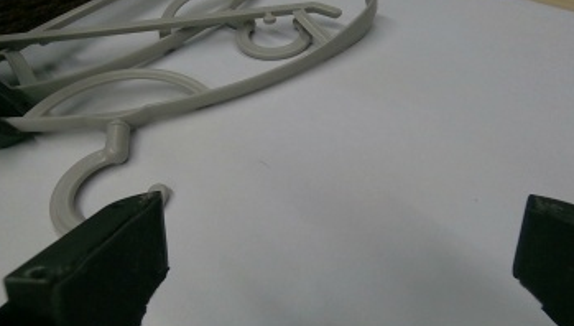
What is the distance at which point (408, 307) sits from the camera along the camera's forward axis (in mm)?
153

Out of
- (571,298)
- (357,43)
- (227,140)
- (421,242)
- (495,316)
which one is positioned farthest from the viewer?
(357,43)

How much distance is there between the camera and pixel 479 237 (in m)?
0.172

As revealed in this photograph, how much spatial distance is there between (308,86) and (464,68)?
0.119 m

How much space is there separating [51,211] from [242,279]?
0.382 feet

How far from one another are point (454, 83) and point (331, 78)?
0.089 meters

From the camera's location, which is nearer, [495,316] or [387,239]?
[495,316]

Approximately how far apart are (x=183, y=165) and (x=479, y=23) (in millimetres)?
272

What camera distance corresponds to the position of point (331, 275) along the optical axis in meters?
0.166

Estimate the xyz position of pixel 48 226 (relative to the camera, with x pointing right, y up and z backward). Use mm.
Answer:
(-129, -35, -198)

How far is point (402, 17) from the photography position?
1.049 feet

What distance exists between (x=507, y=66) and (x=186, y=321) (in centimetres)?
27.3

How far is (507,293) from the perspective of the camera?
15.2 cm

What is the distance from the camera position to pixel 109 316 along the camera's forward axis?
2.56 inches

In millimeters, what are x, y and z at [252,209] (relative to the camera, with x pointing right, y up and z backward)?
(-18, -26, -195)

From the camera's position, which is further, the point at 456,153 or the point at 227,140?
the point at 227,140

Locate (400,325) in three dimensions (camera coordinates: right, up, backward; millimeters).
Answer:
(49, -70, -148)

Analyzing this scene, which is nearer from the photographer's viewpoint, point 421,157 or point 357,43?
point 421,157

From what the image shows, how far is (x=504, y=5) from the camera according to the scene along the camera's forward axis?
1.046ft

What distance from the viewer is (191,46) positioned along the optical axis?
31.1cm

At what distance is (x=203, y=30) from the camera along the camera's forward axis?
1.052 feet

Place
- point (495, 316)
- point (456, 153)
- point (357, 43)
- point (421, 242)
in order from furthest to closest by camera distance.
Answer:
1. point (357, 43)
2. point (456, 153)
3. point (421, 242)
4. point (495, 316)

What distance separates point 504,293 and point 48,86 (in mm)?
316
